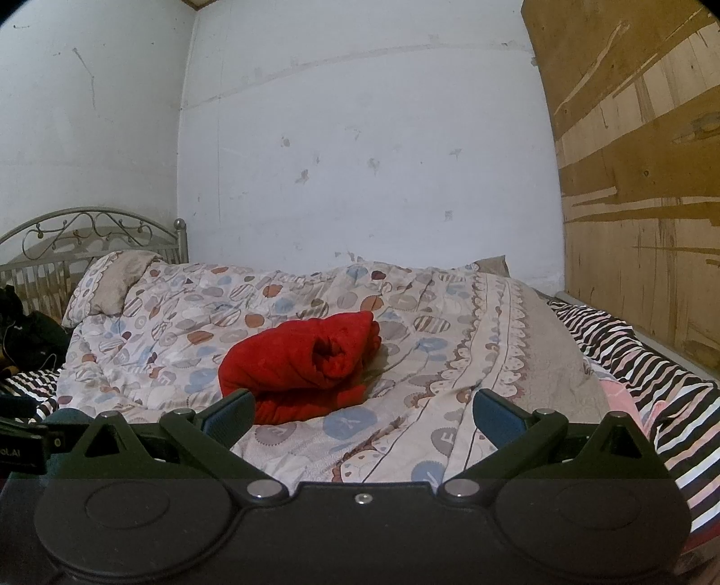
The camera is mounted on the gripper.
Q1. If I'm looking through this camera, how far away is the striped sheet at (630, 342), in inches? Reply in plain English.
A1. The estimated depth of the striped sheet at (630, 342) from the camera is 20.0 in.

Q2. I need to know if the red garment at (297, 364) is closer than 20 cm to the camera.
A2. No

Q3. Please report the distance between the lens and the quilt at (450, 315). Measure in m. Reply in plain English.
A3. Seen from the camera, the quilt at (450, 315) lies at a depth of 0.741 m.

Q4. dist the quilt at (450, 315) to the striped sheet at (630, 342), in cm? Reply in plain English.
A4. The Euclidean distance from the quilt at (450, 315) to the striped sheet at (630, 342) measures 40.6 cm.

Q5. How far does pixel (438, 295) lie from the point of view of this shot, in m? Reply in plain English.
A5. Pixel (438, 295) has a depth from the camera of 0.827 m.

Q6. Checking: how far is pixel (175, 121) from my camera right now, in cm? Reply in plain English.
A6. The camera sees pixel (175, 121) at a depth of 179.3 cm.

